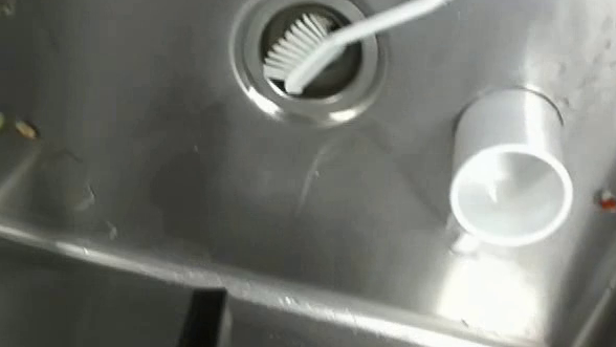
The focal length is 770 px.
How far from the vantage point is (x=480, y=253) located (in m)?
0.706

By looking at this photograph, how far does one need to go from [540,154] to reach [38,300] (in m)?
0.469

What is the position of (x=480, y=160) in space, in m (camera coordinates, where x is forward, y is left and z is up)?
(0.538, -0.119, 0.008)

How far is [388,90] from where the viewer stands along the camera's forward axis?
644 mm

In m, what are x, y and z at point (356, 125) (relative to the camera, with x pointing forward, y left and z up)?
(0.665, -0.041, 0.041)

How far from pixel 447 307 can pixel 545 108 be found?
0.241 metres

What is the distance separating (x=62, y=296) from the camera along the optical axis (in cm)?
71.9

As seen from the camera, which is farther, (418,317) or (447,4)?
(418,317)

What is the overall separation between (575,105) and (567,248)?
14.0 cm

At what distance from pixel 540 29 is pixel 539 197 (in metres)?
0.130

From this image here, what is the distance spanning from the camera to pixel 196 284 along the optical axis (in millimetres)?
759

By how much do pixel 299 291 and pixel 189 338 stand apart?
63.4 centimetres

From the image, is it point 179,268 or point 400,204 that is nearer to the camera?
point 400,204

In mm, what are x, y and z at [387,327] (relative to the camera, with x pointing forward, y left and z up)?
(747, -77, -152)

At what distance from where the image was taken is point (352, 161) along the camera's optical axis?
683 mm

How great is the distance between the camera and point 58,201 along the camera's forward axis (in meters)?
0.764

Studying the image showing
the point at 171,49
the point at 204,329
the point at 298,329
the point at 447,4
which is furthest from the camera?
the point at 298,329

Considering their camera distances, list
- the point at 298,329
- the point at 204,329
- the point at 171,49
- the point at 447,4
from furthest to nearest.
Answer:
the point at 298,329, the point at 171,49, the point at 447,4, the point at 204,329

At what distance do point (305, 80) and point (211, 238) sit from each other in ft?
0.654

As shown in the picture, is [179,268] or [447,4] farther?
[179,268]

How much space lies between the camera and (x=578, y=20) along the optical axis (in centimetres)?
58.5

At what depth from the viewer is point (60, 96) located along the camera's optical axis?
2.294ft

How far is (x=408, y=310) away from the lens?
2.478ft
